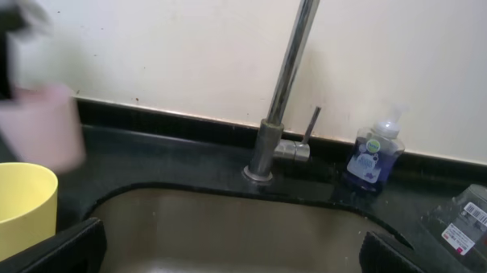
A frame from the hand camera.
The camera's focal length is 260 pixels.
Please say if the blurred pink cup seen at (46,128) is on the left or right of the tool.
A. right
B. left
B
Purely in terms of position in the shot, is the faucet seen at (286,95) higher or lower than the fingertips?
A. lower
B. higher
B
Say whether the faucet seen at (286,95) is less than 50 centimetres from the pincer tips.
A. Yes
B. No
A
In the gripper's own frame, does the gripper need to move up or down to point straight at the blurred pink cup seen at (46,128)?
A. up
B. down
B
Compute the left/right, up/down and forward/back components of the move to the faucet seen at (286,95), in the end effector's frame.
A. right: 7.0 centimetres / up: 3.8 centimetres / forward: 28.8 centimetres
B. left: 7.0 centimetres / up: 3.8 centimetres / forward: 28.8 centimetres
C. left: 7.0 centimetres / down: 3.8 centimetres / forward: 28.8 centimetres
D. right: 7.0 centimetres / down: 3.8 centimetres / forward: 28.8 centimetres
D
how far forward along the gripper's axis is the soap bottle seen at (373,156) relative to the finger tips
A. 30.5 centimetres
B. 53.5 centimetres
A
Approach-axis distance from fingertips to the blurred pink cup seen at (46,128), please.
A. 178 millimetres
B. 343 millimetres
A
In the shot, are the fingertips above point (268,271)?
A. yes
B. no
A
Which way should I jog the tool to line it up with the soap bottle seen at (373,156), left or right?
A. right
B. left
A
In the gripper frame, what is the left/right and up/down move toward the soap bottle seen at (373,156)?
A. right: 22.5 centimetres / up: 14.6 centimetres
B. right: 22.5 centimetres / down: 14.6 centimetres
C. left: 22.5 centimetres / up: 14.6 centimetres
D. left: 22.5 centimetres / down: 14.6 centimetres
B
